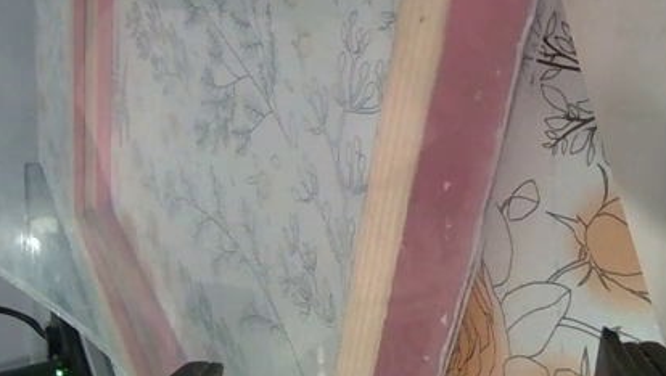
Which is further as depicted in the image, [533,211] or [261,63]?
[261,63]

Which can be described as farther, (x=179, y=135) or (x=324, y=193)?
(x=179, y=135)

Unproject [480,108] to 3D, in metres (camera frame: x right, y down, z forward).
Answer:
(0.026, -0.014, 0.121)

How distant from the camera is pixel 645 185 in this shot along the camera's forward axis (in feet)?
0.331

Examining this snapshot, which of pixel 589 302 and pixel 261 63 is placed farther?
pixel 261 63

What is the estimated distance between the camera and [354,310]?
14.5 centimetres

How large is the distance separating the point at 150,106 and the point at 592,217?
270 mm

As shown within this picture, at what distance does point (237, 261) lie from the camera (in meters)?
0.260

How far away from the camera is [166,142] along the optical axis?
32.5 centimetres

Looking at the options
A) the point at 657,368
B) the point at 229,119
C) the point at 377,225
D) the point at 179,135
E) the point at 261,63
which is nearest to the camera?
the point at 657,368

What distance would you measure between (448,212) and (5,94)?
2.283ft

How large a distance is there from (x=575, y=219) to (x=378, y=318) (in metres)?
0.044

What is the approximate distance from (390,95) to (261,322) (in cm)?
14.3

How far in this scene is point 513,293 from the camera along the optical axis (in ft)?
0.432

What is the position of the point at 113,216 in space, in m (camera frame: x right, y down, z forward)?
(-0.132, 0.017, 0.436)

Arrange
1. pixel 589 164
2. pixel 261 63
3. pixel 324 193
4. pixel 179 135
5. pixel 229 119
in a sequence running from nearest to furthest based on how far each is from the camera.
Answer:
pixel 589 164 → pixel 324 193 → pixel 261 63 → pixel 229 119 → pixel 179 135

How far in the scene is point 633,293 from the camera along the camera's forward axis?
0.108 m

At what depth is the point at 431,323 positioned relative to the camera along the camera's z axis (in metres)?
0.146

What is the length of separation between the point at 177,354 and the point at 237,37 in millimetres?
163

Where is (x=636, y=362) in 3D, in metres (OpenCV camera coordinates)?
(0.036, 0.021, 0.080)

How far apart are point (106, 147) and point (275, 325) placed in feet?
0.817

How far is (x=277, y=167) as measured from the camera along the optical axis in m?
0.221

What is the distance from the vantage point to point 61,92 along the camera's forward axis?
56.7 cm
